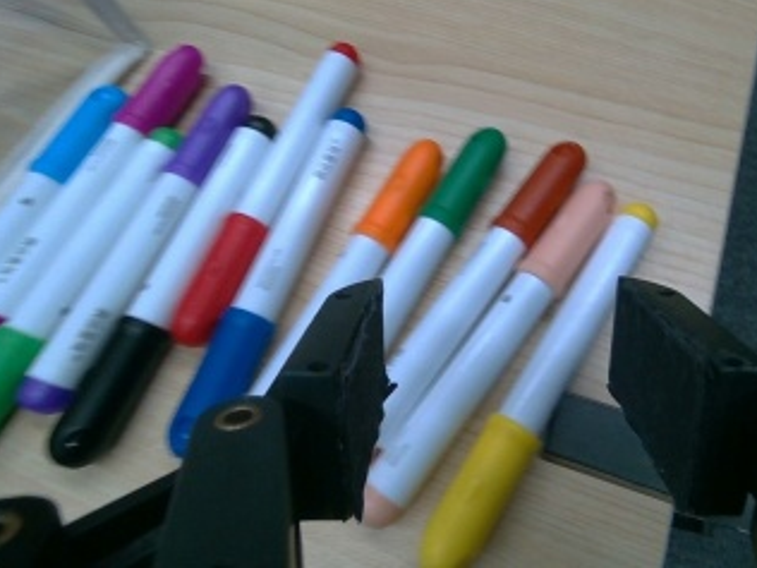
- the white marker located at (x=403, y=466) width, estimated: 1.5 cm
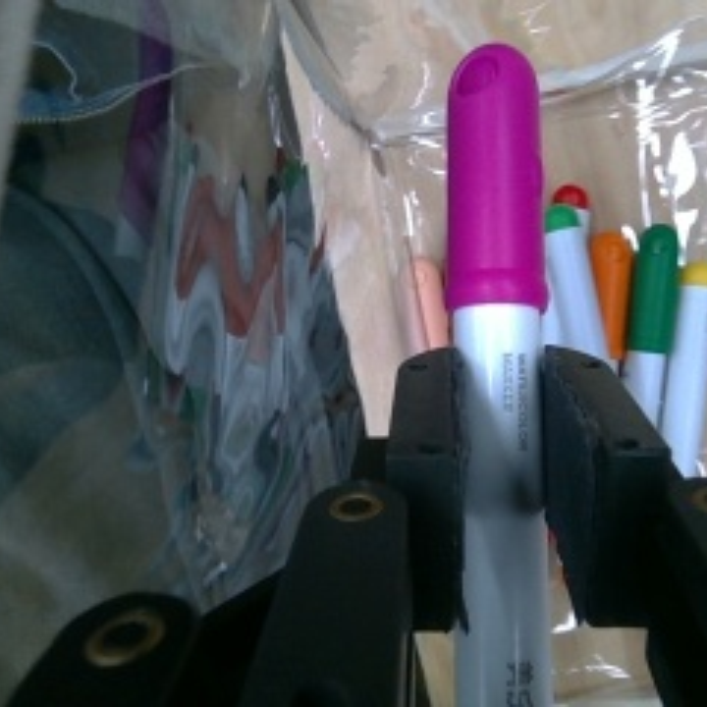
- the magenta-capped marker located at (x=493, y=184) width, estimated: 1.7 cm
